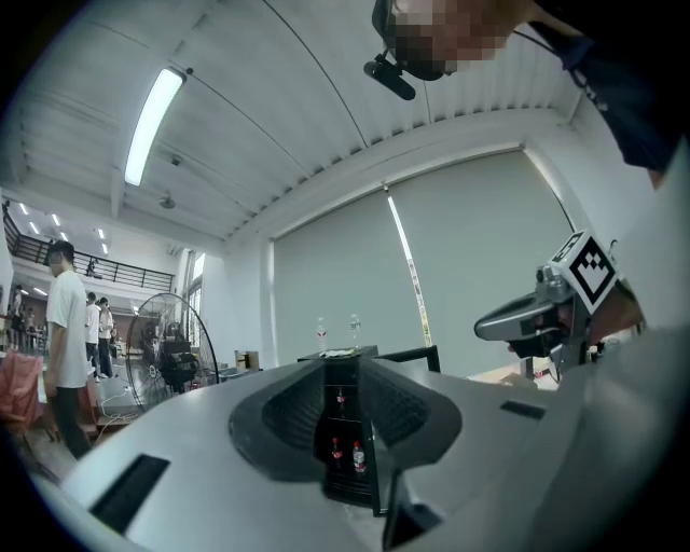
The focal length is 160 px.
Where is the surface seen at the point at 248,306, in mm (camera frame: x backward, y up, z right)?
(-2125, -417, -1369)

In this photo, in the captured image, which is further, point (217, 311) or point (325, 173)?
point (217, 311)

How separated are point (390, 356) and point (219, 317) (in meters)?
3.148

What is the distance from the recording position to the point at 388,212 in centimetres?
163.7

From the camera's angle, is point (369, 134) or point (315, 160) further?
point (315, 160)

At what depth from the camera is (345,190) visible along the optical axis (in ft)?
5.848

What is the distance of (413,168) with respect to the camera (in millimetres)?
1462

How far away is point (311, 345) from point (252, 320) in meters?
0.920

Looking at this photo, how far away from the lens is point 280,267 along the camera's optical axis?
2269 millimetres

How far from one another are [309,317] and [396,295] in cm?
101.9

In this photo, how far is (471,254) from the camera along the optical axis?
3.912ft

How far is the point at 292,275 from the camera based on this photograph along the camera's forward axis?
212.3cm

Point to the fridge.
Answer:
[348,491]

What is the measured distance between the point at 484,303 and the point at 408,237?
905 millimetres

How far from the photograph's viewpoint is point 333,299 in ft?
5.768

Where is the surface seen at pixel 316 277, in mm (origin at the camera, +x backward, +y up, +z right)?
(-1926, 2, -327)

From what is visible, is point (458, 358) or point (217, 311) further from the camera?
point (217, 311)

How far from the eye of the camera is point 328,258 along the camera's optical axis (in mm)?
1899
